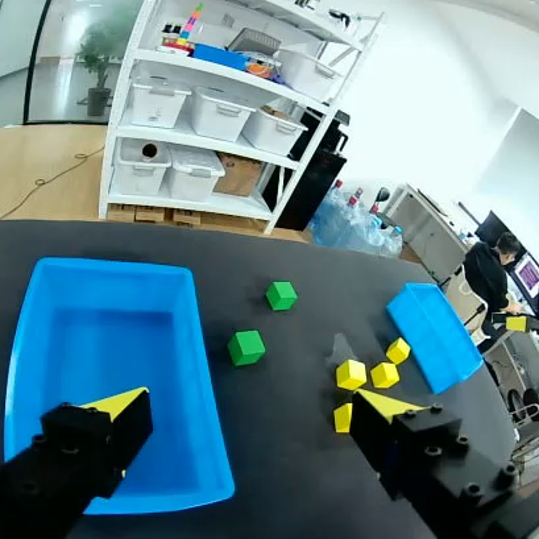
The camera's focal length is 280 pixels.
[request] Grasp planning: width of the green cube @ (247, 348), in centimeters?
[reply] 4.2 centimeters
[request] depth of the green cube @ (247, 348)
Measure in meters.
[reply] 0.312 meters
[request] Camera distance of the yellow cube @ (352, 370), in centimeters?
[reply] 34.5 centimeters
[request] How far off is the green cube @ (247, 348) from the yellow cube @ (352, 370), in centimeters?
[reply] 15.1 centimeters
